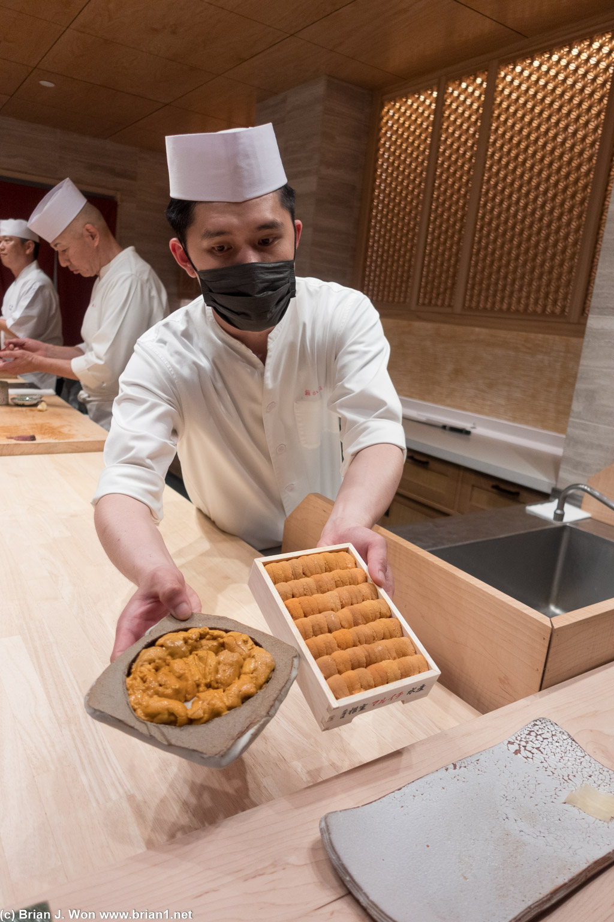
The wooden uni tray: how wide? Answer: Roughly 12.4cm.
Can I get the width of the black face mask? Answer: Roughly 14.2cm.
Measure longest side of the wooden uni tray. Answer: Roughly 20.2cm.
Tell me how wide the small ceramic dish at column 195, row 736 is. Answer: Roughly 17.7cm.
